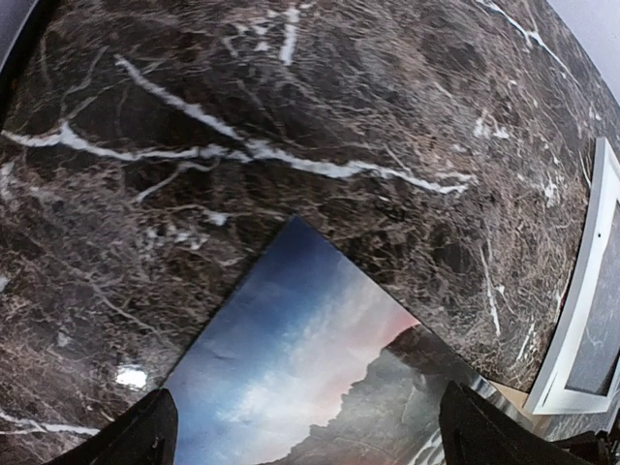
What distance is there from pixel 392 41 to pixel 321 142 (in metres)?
0.089

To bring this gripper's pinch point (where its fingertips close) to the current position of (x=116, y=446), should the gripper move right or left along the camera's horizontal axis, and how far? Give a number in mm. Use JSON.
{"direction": "left", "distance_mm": 46}

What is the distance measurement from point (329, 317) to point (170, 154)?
0.393 ft

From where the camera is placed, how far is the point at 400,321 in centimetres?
19.6

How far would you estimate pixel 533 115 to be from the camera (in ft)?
0.775

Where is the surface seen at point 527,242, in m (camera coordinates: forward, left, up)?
(0.241, -0.194, -0.008)

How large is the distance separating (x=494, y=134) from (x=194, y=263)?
0.748ft

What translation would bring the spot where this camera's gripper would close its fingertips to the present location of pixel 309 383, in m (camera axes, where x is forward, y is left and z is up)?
(0.088, -0.002, -0.032)

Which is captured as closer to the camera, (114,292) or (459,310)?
(114,292)

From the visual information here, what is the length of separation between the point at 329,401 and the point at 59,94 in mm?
229

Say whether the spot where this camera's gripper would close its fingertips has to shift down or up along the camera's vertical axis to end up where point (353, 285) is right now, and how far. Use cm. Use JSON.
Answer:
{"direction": "up", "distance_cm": 2.5}

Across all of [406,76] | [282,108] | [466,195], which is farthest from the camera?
[466,195]

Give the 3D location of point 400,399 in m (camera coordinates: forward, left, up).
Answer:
(0.204, -0.068, -0.115)

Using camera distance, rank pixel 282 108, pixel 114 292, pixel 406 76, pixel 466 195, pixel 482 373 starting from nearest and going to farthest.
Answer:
pixel 114 292 < pixel 282 108 < pixel 406 76 < pixel 466 195 < pixel 482 373

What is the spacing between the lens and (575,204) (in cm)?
27.3

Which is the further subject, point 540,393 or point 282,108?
point 540,393

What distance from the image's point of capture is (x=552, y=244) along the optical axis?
258 mm

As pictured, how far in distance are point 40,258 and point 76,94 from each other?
0.272 ft

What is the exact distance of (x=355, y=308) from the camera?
18.5 centimetres

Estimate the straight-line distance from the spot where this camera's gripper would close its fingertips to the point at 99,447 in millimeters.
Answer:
61

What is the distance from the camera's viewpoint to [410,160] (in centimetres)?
19.2

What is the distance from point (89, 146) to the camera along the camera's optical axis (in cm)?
13.4

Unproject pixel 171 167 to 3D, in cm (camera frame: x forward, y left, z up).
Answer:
(14.9, 6.2, 3.2)

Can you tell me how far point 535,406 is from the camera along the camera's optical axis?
0.841 feet

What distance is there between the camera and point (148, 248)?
148 mm

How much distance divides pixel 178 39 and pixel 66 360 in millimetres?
177

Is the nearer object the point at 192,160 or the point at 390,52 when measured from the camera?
the point at 192,160
